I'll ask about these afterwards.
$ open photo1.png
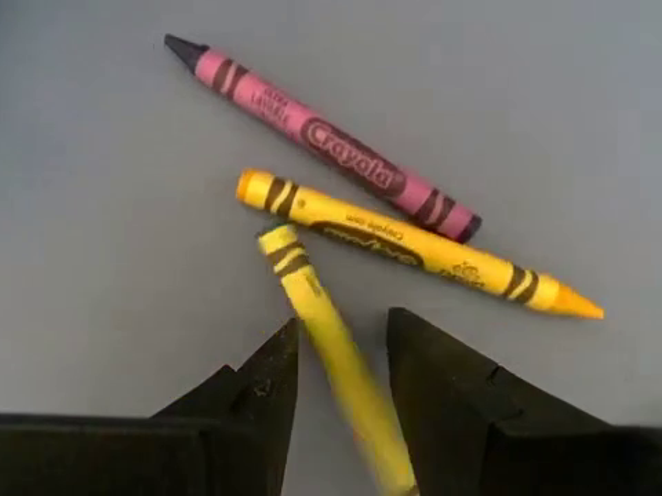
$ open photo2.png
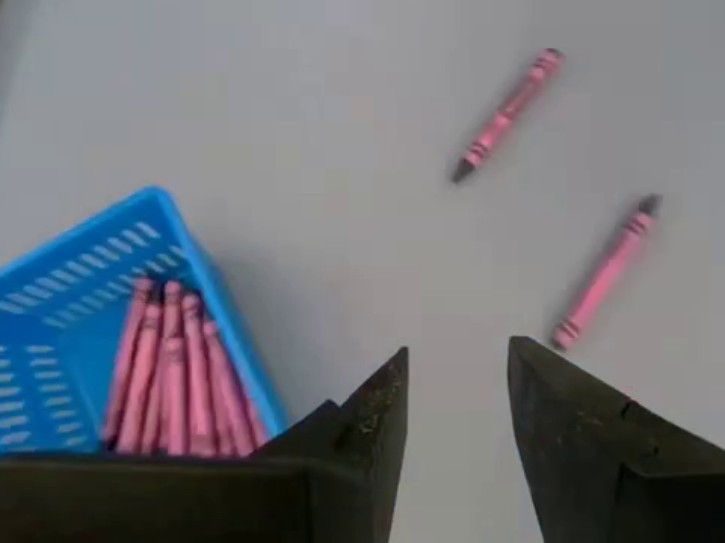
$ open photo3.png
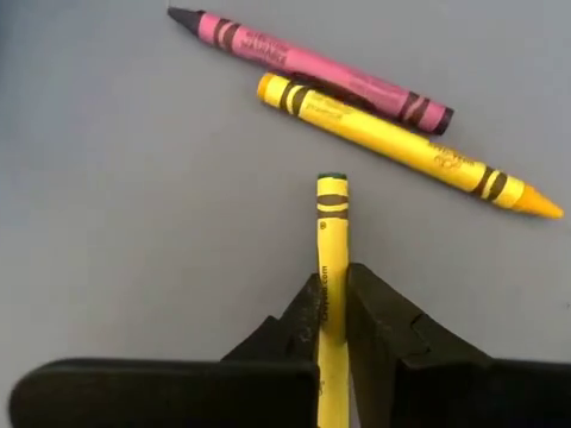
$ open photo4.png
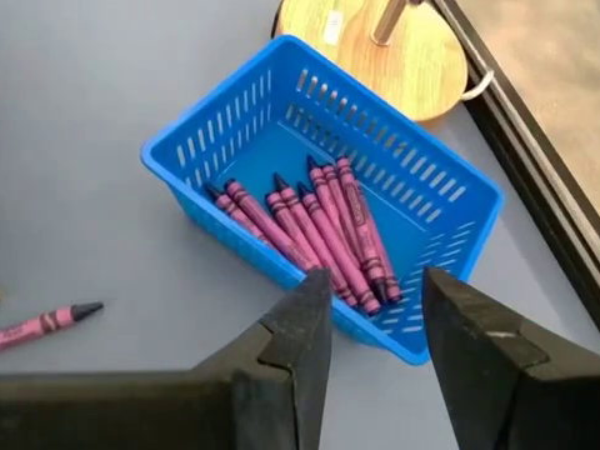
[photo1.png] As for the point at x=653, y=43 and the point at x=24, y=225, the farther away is the point at x=653, y=43.
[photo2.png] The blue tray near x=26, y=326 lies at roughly 24.2 cm from the camera.
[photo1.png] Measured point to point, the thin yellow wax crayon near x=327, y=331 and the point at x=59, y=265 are 6.9 cm apart.
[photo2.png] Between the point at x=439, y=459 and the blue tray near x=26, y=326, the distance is 20.4 cm.
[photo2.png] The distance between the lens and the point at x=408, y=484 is 22.2 cm.
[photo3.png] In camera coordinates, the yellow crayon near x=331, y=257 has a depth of 10.1 cm.
